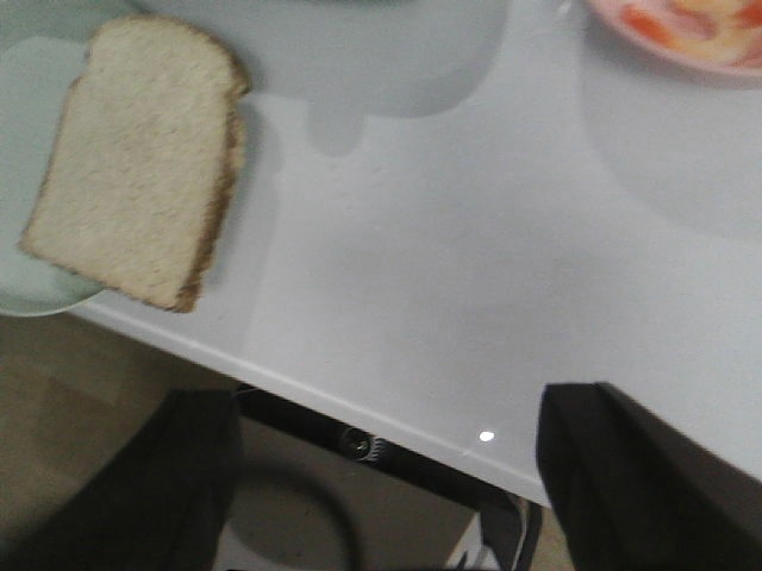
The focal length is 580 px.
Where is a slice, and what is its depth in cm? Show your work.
Position in the image: (147, 159)
Endpoints: (105, 284), (187, 24)
Size in pixels = sqrt((187 - 105)^2 + (284 - 24)^2) = 273 px
True size ≈ 13.2 cm
Distance from the camera = focal length * true size / size in pixels = 580 * 13.2 / 273 = 28.0 cm
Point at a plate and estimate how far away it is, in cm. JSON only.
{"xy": [43, 35], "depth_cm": 34.8}
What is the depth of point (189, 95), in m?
0.281
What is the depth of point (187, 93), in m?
0.282
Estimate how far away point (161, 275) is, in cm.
27.1
